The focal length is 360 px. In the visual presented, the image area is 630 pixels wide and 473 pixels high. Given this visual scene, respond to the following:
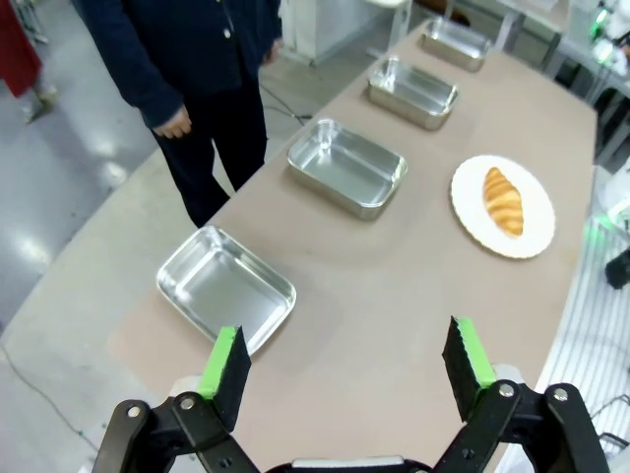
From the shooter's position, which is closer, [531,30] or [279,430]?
[279,430]

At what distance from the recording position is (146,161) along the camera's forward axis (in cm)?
182.5

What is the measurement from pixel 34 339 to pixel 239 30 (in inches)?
66.09

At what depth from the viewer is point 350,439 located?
43.2 cm

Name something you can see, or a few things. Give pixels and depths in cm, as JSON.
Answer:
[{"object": "beige table", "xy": [394, 326], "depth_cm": 50.9}]

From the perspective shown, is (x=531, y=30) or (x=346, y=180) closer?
(x=346, y=180)

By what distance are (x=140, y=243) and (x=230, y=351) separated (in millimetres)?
1678

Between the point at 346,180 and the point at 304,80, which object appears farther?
the point at 304,80

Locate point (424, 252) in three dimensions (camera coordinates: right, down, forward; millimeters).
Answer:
(180, 18, 565)

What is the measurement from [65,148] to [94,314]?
1.23 metres

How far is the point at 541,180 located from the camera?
646 millimetres

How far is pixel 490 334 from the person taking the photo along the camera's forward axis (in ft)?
1.64

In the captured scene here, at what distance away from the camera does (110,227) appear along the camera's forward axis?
1.63m

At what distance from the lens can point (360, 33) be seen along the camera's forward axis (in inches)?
92.75

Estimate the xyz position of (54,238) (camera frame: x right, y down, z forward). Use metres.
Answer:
(-1.422, -0.015, 1.589)

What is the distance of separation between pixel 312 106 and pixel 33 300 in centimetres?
188.9

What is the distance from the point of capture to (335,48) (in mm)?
2238

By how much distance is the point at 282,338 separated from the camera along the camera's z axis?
1.635ft
